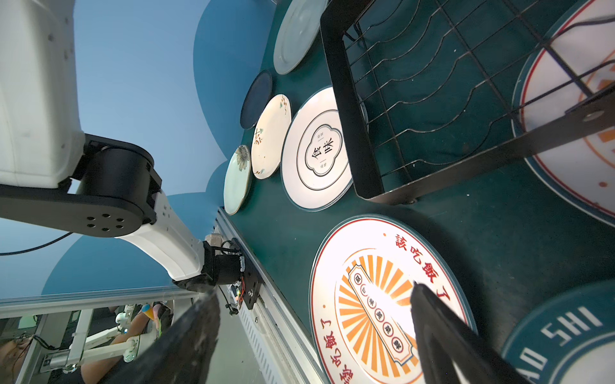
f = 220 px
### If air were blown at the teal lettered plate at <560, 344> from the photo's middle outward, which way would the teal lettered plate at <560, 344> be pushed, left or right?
right

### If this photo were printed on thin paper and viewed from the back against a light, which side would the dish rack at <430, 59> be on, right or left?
left

